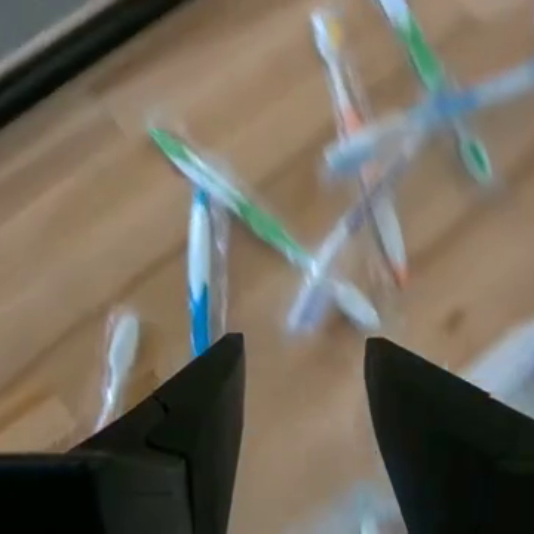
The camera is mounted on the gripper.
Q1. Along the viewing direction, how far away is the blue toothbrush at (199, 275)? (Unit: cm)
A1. approx. 28.8 centimeters

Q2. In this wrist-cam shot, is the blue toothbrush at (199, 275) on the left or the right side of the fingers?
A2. left

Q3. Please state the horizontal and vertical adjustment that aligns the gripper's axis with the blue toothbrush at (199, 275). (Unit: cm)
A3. 4.8 centimeters left / 4.5 centimeters down

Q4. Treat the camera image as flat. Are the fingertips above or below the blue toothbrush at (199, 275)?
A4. below

